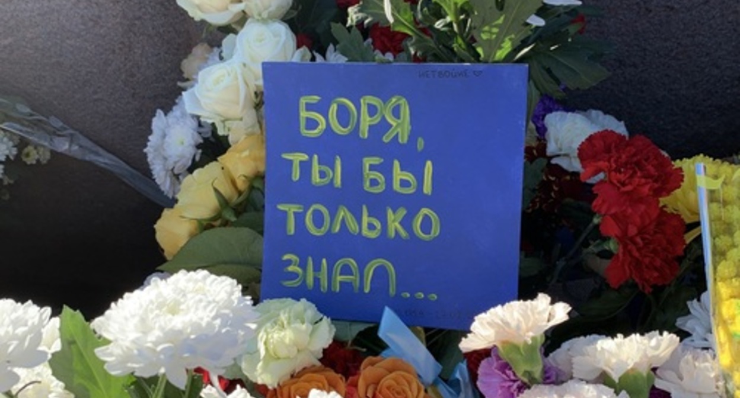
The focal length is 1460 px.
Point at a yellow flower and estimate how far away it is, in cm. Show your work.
Position in the image: (689, 187)
Edge pixels: (676, 213), (707, 157)
Size in the image = √((707 − 676)² + (213 − 157)²) = 64 px
True size ≈ 4.9 cm
Depth = focal length × true size / size in the image = 1460 × 4.9 / 64 = 111.8 cm
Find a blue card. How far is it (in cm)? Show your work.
Position in the image: (394, 187)
Edge pixels: (268, 131), (519, 245)
Size in the image = √((519 − 268)² + (245 − 131)²) = 276 px
True size ≈ 20.4 cm
Depth = focal length × true size / size in the image = 1460 × 20.4 / 276 = 107.9 cm
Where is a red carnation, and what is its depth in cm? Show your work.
Position in the image: (626, 171)
Edge pixels: (578, 157), (680, 186)
Size in the image = √((680 − 578)² + (186 − 157)²) = 106 px
True size ≈ 7.7 cm
Depth = focal length × true size / size in the image = 1460 × 7.7 / 106 = 106.1 cm
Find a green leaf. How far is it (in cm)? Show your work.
Position in the image: (218, 250)
Edge pixels: (157, 269), (261, 243)
Size in the image = √((261 − 157)² + (269 − 243)²) = 107 px
True size ≈ 8.4 cm
Depth = focal length × true size / size in the image = 1460 × 8.4 / 107 = 114.6 cm
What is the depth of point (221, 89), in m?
1.15
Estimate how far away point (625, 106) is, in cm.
140.4
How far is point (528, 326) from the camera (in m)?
0.91
